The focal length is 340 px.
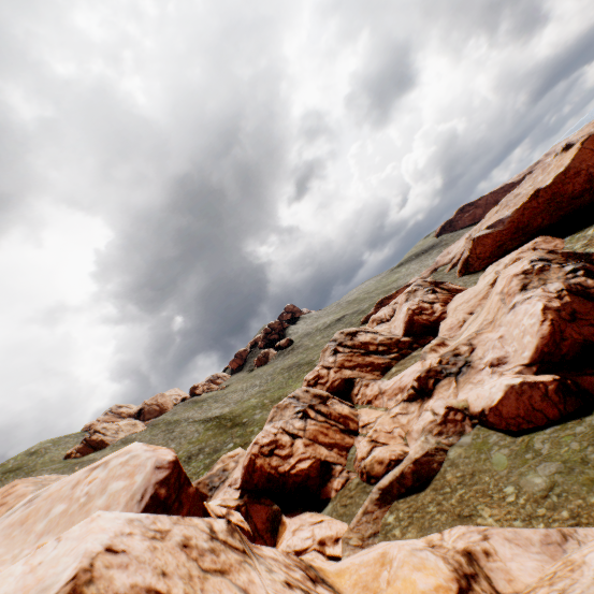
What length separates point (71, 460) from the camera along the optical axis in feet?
240

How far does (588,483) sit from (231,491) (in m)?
26.3

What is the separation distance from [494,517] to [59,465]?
85706 millimetres

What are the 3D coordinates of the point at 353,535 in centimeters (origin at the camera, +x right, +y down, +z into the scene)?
(373, 1586, 2251)

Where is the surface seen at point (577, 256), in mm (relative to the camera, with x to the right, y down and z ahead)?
(25257, -3585, 32345)

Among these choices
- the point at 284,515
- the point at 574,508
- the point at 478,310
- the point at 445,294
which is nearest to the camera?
the point at 574,508

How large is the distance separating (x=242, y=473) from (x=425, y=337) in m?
30.4

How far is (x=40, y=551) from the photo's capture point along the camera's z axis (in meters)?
7.15

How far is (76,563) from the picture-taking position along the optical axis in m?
6.45

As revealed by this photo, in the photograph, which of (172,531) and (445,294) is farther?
(445,294)

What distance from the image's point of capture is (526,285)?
30.9 m

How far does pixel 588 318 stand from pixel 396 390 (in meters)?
17.5

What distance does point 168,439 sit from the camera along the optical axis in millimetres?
65338

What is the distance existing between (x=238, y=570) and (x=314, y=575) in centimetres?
555

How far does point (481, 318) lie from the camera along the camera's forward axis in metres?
36.1

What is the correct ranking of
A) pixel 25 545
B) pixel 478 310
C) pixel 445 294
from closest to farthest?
pixel 25 545
pixel 478 310
pixel 445 294

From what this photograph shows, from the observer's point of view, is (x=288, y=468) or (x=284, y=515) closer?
(x=284, y=515)

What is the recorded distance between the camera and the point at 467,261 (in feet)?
213

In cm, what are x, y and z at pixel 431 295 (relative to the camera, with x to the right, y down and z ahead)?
(2021, 0, 5303)

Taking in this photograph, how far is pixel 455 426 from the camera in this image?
2683cm

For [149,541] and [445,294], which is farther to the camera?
[445,294]

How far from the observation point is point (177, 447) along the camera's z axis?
196 ft

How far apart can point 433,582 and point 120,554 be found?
1013 cm
